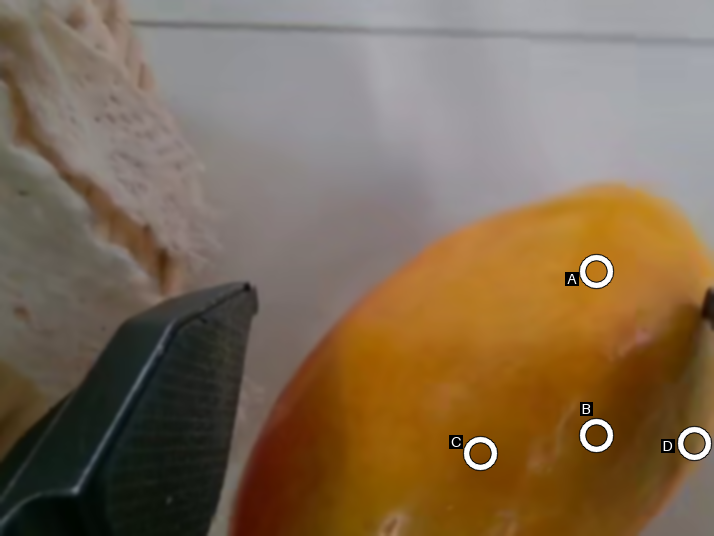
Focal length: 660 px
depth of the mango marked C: 7.8 cm
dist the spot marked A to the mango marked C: 3.4 cm
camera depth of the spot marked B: 8.2 cm
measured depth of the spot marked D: 9.4 cm
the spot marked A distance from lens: 9.4 cm
